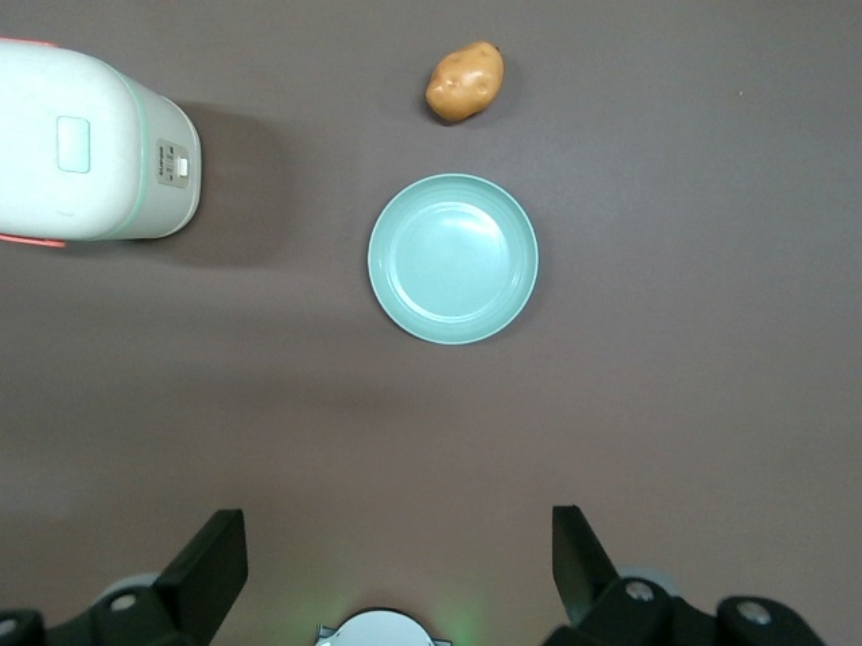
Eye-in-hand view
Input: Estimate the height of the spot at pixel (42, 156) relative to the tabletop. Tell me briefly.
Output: Its height is 18.2 cm.
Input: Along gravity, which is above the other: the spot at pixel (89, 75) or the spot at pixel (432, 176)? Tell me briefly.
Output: The spot at pixel (89, 75) is higher.
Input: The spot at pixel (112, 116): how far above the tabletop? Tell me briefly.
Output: Its height is 17.4 cm.
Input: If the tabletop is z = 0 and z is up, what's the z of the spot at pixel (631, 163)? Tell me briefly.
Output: It's 0.0 cm up.
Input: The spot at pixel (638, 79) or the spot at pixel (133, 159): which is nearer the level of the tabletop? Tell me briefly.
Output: It's the spot at pixel (638, 79).
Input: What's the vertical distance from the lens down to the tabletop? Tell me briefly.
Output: It's 63.2 cm up.
